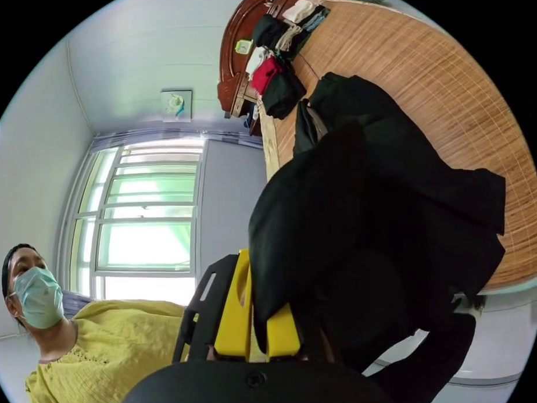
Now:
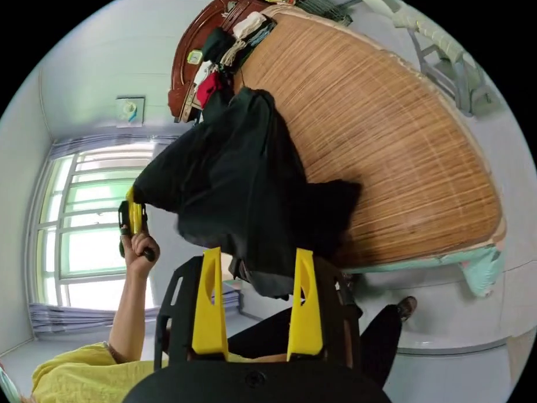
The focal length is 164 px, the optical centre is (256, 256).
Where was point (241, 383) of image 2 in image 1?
on the gripper
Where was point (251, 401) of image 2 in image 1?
on the gripper
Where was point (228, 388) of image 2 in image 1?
on the gripper
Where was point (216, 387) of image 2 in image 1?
on the gripper
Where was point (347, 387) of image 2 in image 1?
on the gripper
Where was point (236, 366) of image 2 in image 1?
on the gripper
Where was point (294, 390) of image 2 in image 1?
on the gripper
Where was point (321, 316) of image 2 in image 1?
on the gripper
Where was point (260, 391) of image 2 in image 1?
on the gripper
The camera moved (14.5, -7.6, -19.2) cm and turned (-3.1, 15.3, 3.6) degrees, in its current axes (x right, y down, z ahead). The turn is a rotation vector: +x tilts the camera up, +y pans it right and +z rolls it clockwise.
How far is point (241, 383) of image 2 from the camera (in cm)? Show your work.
Same point in image 1: it moves with the camera, so can't triangulate
Depth by eye ~ 4.4 cm
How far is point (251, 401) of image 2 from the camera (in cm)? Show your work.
Same point in image 1: it moves with the camera, so can't triangulate
Depth by eye ~ 3.9 cm
